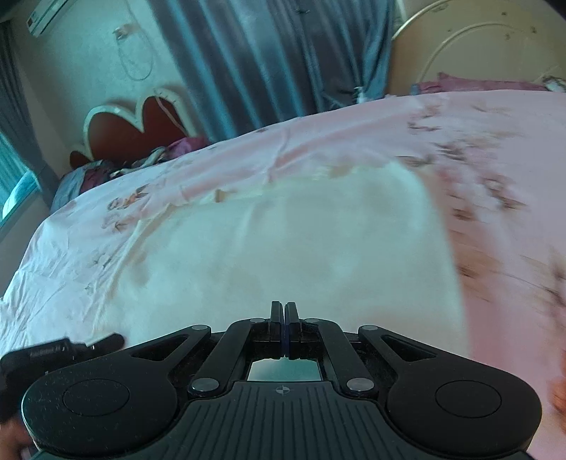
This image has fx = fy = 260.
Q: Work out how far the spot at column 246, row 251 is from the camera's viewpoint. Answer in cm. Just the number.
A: 26.8
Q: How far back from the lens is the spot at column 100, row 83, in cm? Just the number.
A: 138.2
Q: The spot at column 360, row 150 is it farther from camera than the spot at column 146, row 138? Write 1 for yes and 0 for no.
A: 0
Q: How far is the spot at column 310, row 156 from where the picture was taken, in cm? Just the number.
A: 36.7
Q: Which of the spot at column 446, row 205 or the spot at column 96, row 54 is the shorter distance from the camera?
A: spot at column 446, row 205
